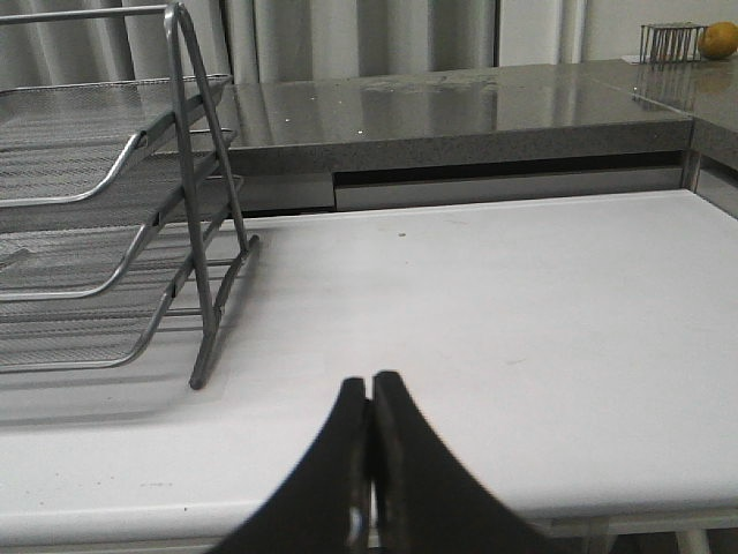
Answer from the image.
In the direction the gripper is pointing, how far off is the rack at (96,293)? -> The rack at (96,293): 237 millimeters.
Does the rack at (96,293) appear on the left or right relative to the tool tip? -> Left, that's it.
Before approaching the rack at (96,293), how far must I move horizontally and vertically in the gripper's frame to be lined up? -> Go 177 millimeters to the left and 76 millimeters down.
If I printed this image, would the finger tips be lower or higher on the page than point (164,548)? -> The finger tips are higher in the image.
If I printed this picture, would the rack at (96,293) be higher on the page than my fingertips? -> Yes.
